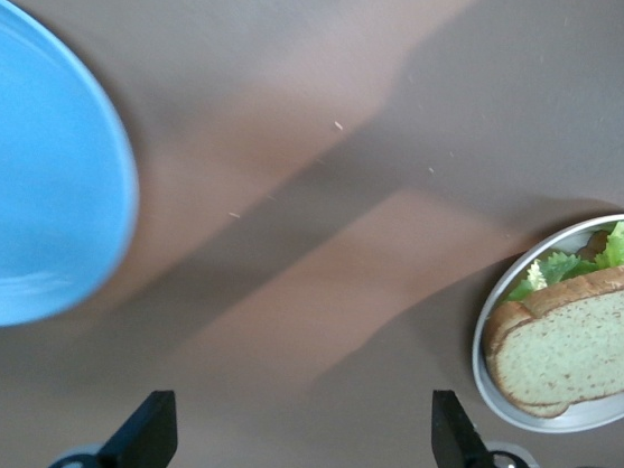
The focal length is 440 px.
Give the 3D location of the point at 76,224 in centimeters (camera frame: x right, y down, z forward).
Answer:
(-14.5, -0.6, 27.4)

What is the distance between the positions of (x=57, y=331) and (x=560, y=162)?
1.229 feet

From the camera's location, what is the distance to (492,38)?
0.857 ft

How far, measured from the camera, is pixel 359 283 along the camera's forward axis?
31.9cm

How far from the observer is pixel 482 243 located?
0.314 meters

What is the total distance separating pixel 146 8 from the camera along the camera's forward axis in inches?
9.54

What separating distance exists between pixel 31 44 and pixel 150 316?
181 millimetres

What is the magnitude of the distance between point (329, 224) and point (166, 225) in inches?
4.28

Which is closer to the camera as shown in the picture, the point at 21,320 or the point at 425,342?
the point at 21,320

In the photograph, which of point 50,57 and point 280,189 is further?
point 280,189

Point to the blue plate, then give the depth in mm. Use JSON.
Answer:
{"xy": [27, 175], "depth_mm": 266}

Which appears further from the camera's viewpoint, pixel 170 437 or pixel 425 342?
pixel 425 342

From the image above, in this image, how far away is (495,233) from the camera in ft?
1.022

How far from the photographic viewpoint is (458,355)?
1.155 feet

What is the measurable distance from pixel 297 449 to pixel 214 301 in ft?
0.535

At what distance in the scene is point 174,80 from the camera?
25.7cm

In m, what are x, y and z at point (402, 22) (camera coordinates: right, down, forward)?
(0.054, -0.125, 0.255)

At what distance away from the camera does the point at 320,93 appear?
26.7 cm
